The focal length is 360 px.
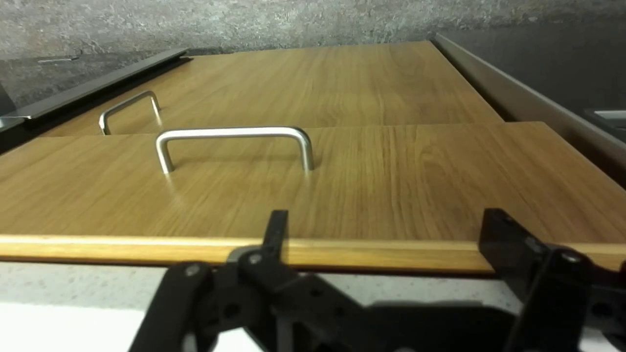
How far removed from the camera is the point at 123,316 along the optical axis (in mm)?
159

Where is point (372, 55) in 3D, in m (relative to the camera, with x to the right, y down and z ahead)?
(0.110, -0.229, 0.679)

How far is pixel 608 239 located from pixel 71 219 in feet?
0.907

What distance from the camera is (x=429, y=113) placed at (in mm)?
388

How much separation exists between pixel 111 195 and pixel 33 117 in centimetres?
31.5

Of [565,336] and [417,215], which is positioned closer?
[565,336]

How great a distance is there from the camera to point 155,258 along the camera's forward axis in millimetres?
188

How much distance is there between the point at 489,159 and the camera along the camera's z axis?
0.230 metres

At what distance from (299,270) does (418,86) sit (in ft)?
1.217

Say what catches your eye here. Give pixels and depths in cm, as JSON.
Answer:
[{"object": "drawer", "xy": [391, 190], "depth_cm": 20.8}]

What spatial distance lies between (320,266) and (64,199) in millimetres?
175

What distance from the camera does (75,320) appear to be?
162mm

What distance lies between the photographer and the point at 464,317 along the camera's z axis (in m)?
0.091

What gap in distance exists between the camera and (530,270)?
0.125m

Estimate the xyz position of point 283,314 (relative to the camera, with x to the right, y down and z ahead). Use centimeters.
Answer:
(-0.8, 3.6, 9.4)

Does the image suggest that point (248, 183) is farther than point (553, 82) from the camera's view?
No

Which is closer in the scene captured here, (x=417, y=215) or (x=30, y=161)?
(x=417, y=215)

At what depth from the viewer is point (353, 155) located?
9.80 inches
